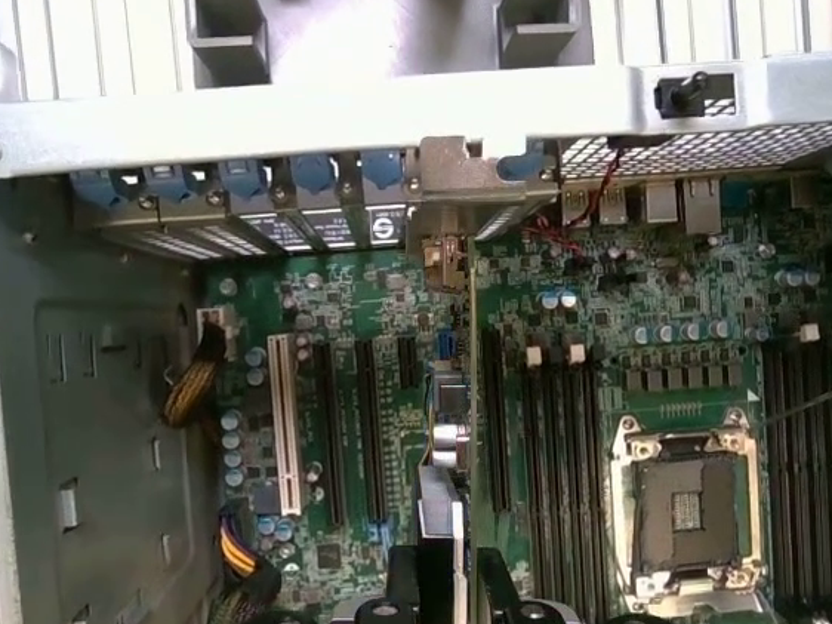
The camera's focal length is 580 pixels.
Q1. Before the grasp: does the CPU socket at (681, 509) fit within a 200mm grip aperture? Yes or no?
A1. Yes

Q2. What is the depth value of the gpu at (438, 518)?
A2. Approx. 12.8cm

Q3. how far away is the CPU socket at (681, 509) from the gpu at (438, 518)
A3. Approx. 21.9cm

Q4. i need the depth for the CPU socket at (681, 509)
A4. Approx. 29.4cm

